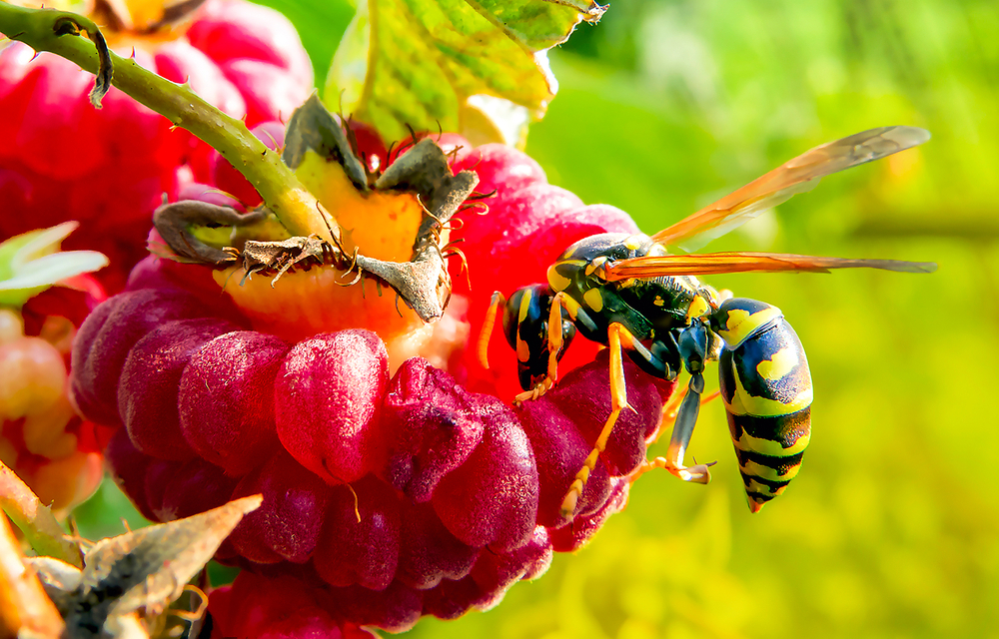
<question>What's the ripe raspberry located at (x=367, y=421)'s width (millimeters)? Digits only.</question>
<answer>19</answer>
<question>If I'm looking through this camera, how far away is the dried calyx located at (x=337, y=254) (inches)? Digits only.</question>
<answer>1.5</answer>
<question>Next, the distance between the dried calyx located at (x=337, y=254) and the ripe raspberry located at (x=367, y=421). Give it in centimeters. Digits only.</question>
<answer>0.6</answer>
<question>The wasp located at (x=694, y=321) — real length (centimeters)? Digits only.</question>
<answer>1.9</answer>
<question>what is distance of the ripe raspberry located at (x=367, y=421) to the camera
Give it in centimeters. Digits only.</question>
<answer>3.5</answer>
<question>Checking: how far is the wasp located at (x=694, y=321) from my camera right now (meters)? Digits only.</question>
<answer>0.047</answer>
